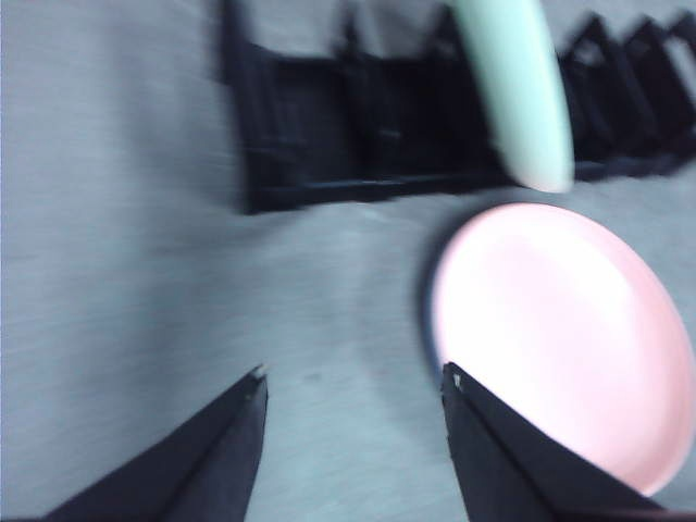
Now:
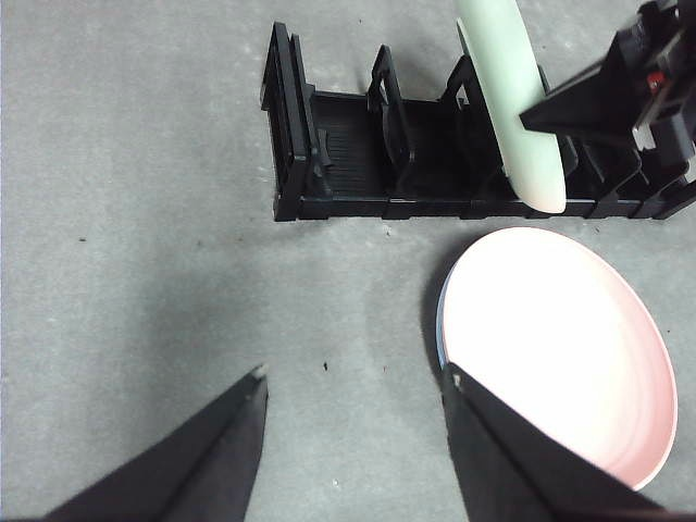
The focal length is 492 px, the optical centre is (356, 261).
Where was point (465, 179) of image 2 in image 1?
[456, 150]
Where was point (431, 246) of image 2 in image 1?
[421, 229]
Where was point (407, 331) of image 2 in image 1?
[400, 329]
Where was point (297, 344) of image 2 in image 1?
[279, 357]
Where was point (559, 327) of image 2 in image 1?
[564, 308]
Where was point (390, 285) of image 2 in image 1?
[379, 278]
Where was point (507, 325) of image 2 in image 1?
[508, 312]
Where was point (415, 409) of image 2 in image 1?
[414, 416]
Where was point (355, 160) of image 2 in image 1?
[330, 136]
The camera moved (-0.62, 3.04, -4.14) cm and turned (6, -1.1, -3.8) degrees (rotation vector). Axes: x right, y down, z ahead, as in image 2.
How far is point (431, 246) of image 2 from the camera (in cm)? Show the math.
Same point in image 1: (421, 229)
Lens distortion: small
With the camera's turn undone = (421, 229) rotated by (-6, 1.1, 3.8) degrees = (431, 285)
Parallax in y = 285 - 246 = 39 px
Pixels from centre = 285 - 261 = 24 px
Depth = (focal length × move down - pixels from centre × move ahead) / parallax = (492 × 3.04 - 24 × (-4.14)) / 39 = (1495.68 - (-99.36)) / 39 = 1595.04 / 39 = 40.9 cm
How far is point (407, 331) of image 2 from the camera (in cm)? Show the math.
Same point in image 1: (400, 329)
Lens distortion: small
With the camera's turn undone = (400, 329) rotated by (-6, 1.1, 3.8) degrees = (404, 386)
Parallax in y = 386 - 331 = 55 px
Pixels from centre = 386 - 261 = 125 px
Depth = (focal length × move down - pixels from centre × move ahead) / parallax = (492 × 3.04 - 125 × (-4.14)) / 55 = (1495.68 - (-517.5)) / 55 = 2013.18 / 55 = 36.6 cm
